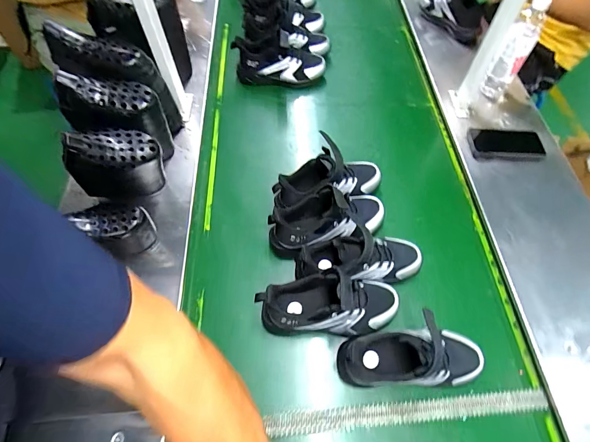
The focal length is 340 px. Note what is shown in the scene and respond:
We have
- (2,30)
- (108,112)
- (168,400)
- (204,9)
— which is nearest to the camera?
(168,400)

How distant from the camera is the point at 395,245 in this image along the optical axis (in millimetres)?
591

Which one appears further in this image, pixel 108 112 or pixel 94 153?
pixel 108 112

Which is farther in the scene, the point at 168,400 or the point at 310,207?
the point at 310,207

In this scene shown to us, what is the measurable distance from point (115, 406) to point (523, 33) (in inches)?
38.75

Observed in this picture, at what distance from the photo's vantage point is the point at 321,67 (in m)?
0.840

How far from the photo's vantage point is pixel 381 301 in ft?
1.781

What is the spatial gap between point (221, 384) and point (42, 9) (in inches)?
48.45

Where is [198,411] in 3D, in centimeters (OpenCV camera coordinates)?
(-7.3, 14.7, 26.7)

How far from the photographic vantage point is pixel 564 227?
621mm

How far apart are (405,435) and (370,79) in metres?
0.778

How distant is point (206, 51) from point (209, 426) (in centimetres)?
90.7

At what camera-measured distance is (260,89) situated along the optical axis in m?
0.888

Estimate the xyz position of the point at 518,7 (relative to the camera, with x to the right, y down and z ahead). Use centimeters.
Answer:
(42.2, -40.4, 60.3)

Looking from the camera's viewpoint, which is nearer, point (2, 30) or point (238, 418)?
point (238, 418)

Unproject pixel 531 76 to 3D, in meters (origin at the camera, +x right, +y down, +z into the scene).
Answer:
(0.769, -0.468, 1.032)

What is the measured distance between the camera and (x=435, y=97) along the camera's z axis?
834 mm

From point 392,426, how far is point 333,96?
2.351ft

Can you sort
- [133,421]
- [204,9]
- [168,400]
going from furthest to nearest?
[204,9], [133,421], [168,400]

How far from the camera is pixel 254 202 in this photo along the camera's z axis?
0.718m

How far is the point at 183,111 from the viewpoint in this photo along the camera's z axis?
31.21 inches

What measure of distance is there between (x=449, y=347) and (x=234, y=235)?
426mm

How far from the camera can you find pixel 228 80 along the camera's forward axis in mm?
877
